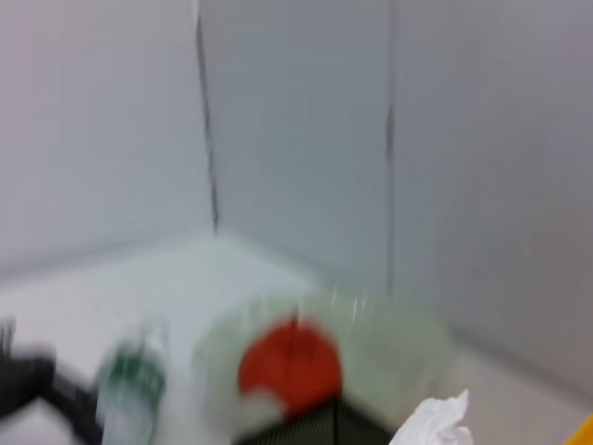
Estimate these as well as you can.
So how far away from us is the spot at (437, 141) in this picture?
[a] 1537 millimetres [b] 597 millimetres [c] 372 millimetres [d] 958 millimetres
b
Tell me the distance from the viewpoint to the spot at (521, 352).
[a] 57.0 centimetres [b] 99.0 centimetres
a
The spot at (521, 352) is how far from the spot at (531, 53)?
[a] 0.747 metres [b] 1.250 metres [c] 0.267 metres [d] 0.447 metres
c
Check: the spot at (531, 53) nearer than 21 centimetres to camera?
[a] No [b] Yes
a
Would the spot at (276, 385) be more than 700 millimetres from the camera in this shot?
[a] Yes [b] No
b
